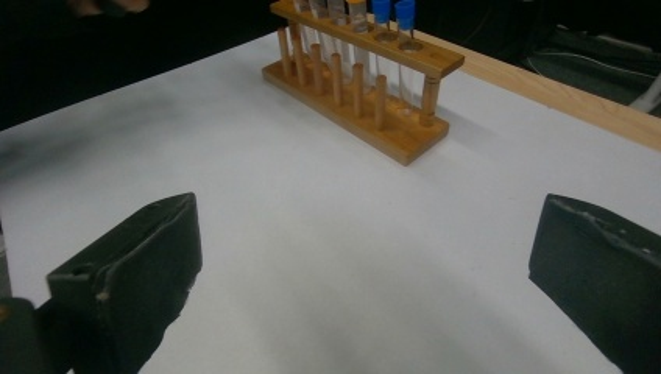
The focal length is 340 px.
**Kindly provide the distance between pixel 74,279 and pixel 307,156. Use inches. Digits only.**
11.3

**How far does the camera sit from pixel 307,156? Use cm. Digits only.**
33.8

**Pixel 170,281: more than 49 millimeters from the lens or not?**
Yep.

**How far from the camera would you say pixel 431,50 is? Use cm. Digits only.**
29.5

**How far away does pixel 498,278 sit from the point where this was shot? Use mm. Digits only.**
238

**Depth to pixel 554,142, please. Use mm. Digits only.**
332

